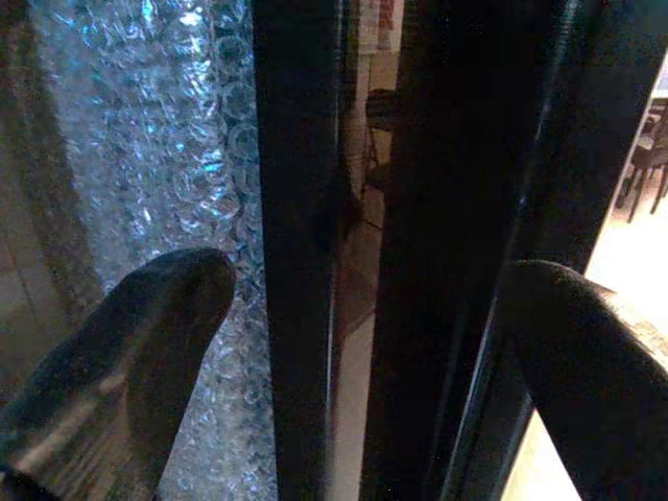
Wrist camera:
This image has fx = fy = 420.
Guess how far point column 262, row 257 is from the lens. I need it in inches. No need to be exact.
=> 5 inches.
Estimate the real-world distance between point column 559, row 452 and point column 174, row 136. I need it in inches. No need to be exact.
=> 4 inches.
What distance is point column 515, row 263 from the camera at (inches)? No need to be exact.
=> 4 inches.
distance camera point column 537, row 266
I need it in inches. No need to be exact.
=> 4 inches.
